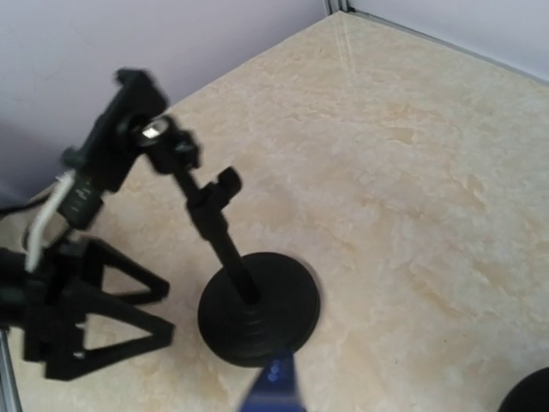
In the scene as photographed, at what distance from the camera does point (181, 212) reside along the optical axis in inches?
20.13

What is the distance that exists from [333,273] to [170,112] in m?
0.405

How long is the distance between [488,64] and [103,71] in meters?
0.567

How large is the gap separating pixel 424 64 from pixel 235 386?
487mm

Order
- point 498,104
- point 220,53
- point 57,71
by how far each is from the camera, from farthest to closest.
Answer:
point 220,53 → point 57,71 → point 498,104

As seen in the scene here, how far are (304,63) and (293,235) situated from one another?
0.340 meters

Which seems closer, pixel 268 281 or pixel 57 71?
pixel 268 281

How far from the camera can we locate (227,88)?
26.55 inches

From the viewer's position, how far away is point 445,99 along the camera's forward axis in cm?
52.0

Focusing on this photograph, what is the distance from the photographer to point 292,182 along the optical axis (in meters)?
0.494

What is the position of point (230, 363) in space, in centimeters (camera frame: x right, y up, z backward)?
(-3.5, -13.6, -36.6)

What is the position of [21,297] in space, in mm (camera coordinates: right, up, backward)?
(-170, -62, -271)

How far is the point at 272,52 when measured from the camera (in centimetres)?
71.8

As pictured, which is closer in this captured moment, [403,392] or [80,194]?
[80,194]

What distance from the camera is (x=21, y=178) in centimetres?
64.9

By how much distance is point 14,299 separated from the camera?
27.0cm

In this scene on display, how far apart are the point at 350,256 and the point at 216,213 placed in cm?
16.4

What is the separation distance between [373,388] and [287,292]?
0.362 feet

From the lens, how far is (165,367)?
379mm

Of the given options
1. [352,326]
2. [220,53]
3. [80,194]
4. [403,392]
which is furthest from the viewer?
[220,53]

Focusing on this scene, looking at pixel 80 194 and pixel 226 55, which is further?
pixel 226 55

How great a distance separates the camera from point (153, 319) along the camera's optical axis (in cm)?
28.2

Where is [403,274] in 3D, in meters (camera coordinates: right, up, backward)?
(0.119, -0.061, -0.379)
